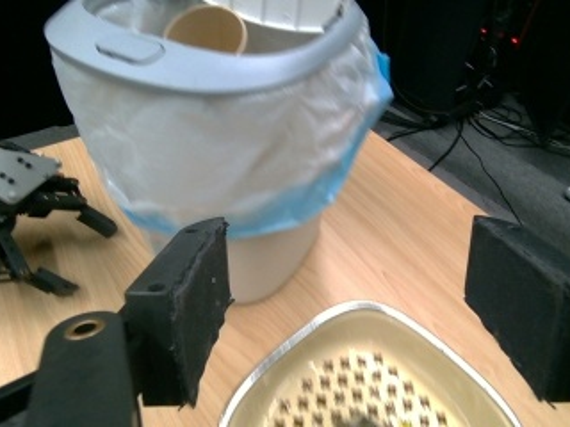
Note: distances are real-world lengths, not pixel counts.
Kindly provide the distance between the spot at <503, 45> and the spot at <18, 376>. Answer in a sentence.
The spot at <503, 45> and the spot at <18, 376> sit about 212.5 cm from each other.
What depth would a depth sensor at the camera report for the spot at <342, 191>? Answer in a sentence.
The spot at <342, 191> has a depth from the camera of 51.1 cm.
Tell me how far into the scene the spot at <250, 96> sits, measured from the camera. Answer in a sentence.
The camera's distance to the spot at <250, 96> comes out to 21.5 cm.
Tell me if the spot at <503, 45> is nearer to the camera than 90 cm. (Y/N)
N
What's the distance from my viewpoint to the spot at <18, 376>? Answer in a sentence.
In camera coordinates, the spot at <18, 376> has a depth of 34.4 cm.
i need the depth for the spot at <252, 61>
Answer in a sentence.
From the lens, the spot at <252, 61> is about 21.7 cm away.
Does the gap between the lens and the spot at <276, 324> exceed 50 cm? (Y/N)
N
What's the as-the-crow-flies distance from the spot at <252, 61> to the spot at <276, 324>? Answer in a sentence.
The distance from the spot at <252, 61> to the spot at <276, 324> is 25.1 cm.
